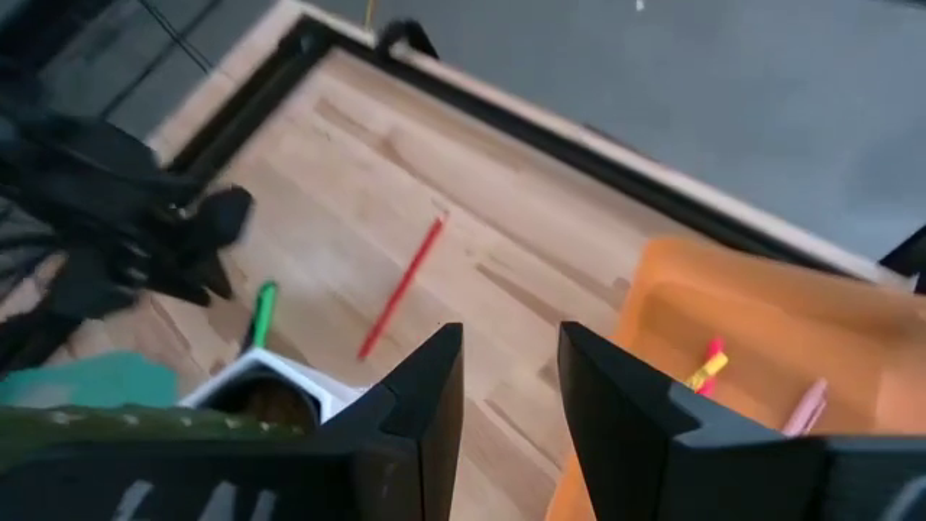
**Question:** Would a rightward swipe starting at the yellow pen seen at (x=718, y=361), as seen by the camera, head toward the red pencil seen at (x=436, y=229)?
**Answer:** no

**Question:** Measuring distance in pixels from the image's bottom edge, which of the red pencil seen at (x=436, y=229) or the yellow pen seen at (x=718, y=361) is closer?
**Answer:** the yellow pen

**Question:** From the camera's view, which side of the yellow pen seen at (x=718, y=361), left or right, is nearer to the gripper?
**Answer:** left

